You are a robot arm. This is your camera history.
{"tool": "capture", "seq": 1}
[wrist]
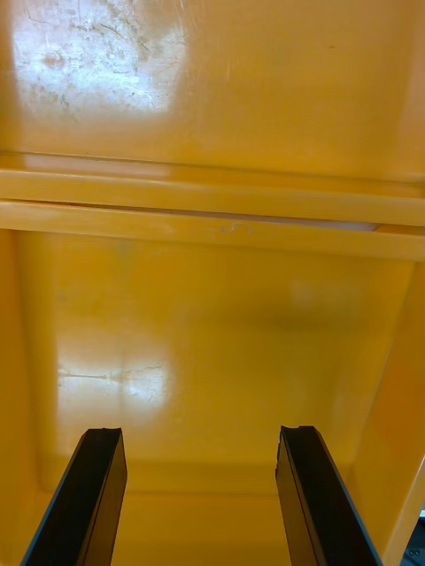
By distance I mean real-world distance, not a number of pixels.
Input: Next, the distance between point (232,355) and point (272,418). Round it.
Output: About 3 inches.
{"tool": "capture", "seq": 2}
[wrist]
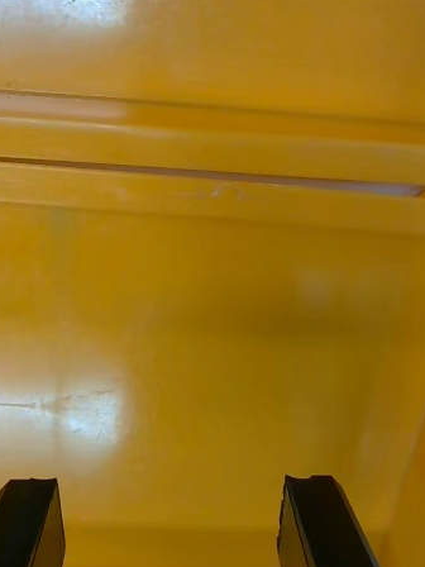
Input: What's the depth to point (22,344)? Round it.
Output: About 11 inches.
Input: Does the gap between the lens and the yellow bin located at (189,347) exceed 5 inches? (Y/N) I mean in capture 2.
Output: Y.
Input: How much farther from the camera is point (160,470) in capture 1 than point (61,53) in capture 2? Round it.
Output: 4 inches.
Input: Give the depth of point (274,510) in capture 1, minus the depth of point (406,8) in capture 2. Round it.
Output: 4 inches.
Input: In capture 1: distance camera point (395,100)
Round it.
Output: About 9 inches.
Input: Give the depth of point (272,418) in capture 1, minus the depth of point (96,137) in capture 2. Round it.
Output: 6 inches.
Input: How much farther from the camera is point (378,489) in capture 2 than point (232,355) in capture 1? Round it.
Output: 2 inches.
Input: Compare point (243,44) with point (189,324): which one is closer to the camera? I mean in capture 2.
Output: Point (243,44).
